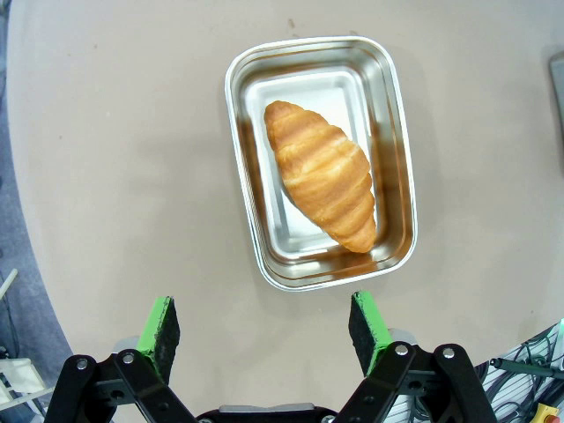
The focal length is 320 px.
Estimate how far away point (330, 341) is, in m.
0.32
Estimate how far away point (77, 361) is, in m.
0.08
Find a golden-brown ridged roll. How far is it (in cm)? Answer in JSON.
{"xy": [323, 167], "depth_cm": 24.9}
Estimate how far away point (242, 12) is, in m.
0.25
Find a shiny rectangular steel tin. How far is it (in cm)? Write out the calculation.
Position in the image: (341, 78)
Endpoints: (239, 174), (408, 146)
Size in the image = √((408 − 239)² + (174 − 146)²) = 171 px
Physical size ≈ 14.0 cm
Distance = focal length × physical size ÷ size in the image = 320 × 14.0 ÷ 171 = 26.2 cm
